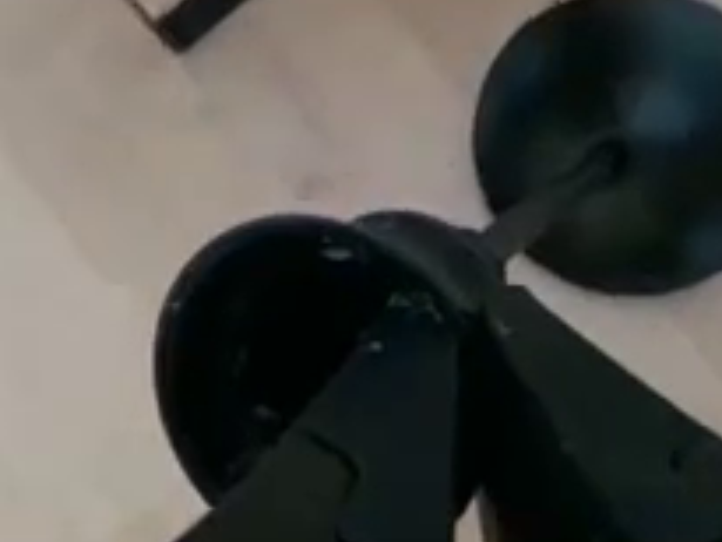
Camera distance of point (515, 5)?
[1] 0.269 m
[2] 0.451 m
[1]

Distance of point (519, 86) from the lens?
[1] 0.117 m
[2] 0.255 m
[2]

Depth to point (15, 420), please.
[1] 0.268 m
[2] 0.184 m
[1]

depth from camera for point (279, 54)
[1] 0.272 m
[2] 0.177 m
[1]

